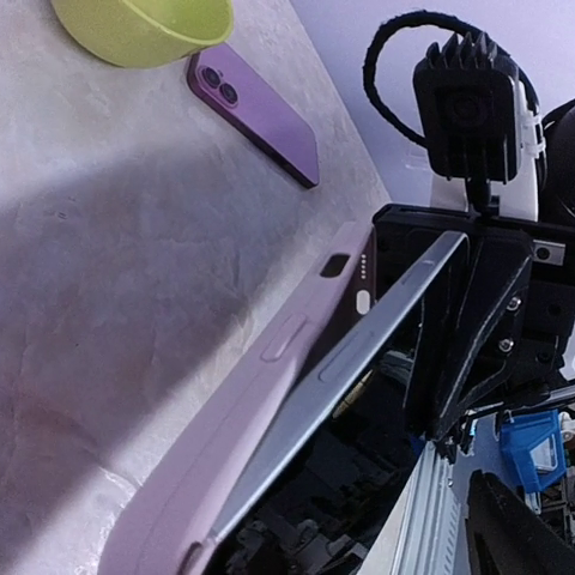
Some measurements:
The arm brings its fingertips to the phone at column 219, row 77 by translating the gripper 86 mm left, 104 mm up and 231 mm forward.
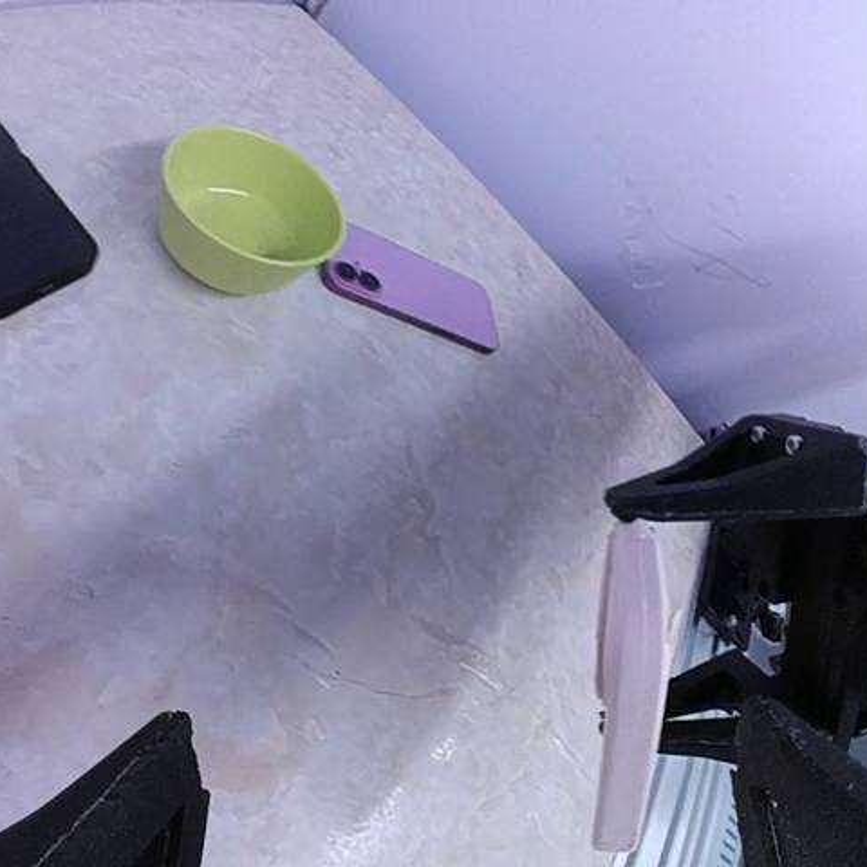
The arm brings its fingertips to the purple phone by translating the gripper 57 mm left, 0 mm up and 368 mm forward.
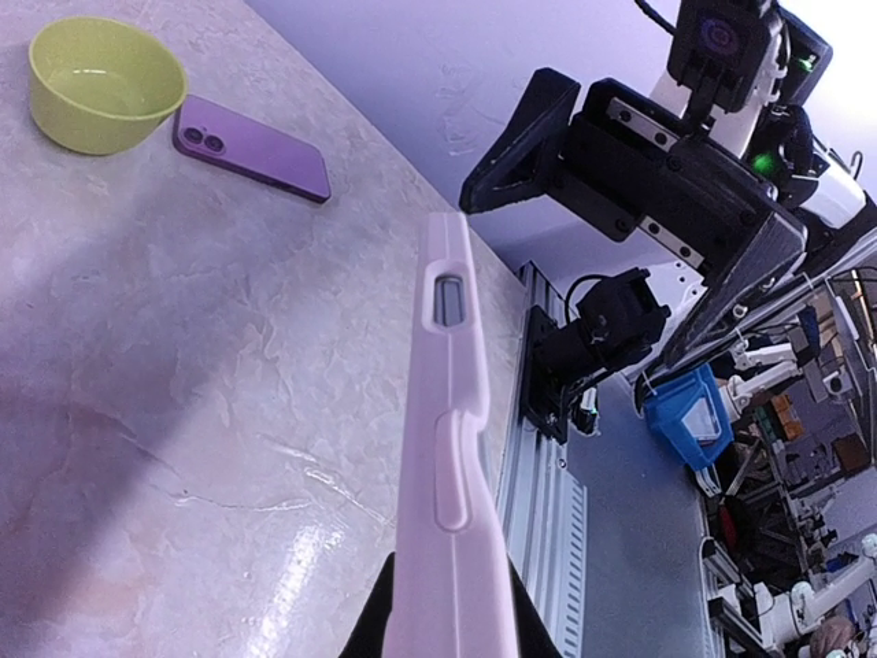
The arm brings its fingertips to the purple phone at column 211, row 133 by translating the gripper 175 mm left, 80 mm up and 294 mm forward.
